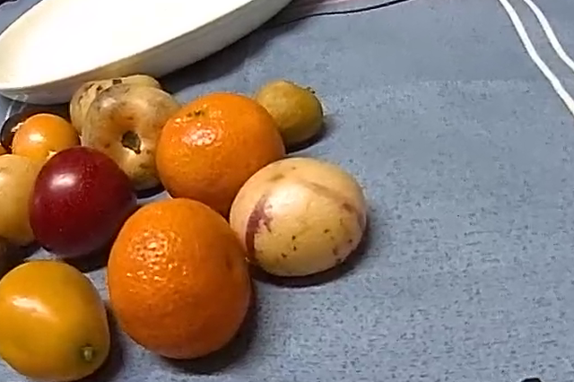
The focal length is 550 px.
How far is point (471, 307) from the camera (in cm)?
14.3
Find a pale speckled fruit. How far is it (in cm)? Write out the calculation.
Pixel: (301, 216)
Opposite edges: (271, 163), (329, 268)
Span in the image = sqrt((329 - 271)^2 + (268 - 163)^2) = 120 px
Actual span ≈ 3.6 cm
Depth = focal length * actual span / span in the image = 550 * 3.6 / 120 = 16.5 cm
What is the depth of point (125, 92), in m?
0.210
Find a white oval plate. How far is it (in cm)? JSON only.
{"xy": [161, 5], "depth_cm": 38.5}
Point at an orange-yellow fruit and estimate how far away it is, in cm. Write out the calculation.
Pixel: (177, 273)
Opposite edges: (161, 200), (194, 357)
Span in the image = sqrt((194 - 161)^2 + (357 - 200)^2) = 160 px
Actual span ≈ 4.3 cm
Depth = focal length * actual span / span in the image = 550 * 4.3 / 160 = 14.8 cm
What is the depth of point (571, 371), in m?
0.118
